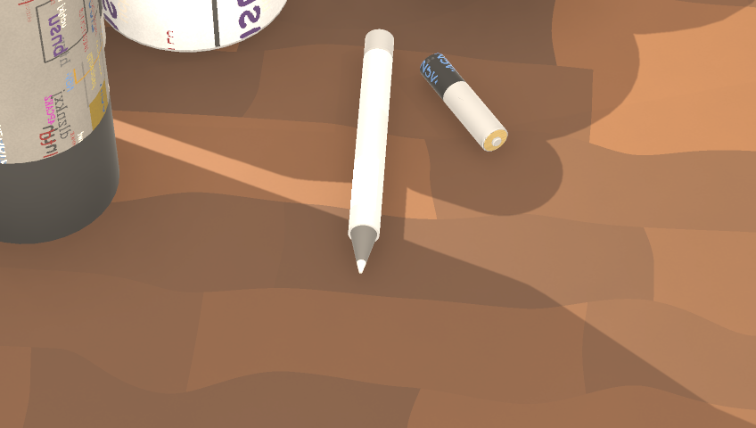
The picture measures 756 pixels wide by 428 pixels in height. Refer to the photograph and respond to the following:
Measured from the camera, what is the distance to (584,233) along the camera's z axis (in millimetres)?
744

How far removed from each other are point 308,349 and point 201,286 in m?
0.045

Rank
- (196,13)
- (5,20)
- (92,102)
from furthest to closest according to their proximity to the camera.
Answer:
(196,13), (92,102), (5,20)

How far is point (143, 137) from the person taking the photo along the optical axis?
77.4 centimetres

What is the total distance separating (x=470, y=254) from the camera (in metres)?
0.737

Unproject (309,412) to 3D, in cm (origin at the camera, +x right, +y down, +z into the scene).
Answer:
(-2.2, 6.3, 69.3)

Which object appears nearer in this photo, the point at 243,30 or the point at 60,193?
the point at 60,193

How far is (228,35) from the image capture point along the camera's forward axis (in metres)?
0.795

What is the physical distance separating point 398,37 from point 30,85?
17.0 cm

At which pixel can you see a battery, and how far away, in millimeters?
(464, 102), 771 millimeters

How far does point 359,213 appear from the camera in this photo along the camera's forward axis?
73.6 cm

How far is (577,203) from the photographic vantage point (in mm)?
753

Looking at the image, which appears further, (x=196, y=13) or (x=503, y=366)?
(x=196, y=13)

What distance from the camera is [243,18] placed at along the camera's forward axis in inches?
31.22

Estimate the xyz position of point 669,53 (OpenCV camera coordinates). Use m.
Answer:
(0.107, -0.059, 0.802)

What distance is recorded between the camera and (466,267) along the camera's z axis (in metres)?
0.733

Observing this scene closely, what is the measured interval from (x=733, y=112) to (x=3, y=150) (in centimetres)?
26.0
